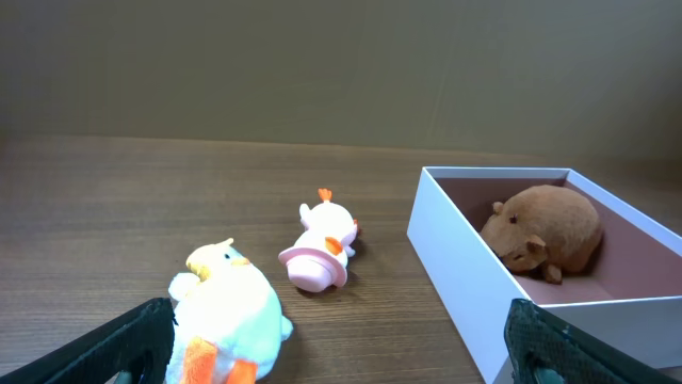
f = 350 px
For an arm entering from the right edge of the camera's view, which of the plush at (544, 228) or the duck at (229, 321) is first in line? -> The plush.
Suppose the duck at (229, 321) leans over sideways onto the plush at (544, 228). Which side of the duck at (229, 321) should be propped, right or left, camera's view? -> Right.
A robot must accept the correct claim about distance to the camera. Which does it accept: the plush at (544, 228) is nearer or the duck at (229, 321) is nearer? -> The duck is nearer.
Moving straight from the camera at a steady speed, which of the duck at (229, 321) or the plush at (544, 228) would be reached later? -> The plush.
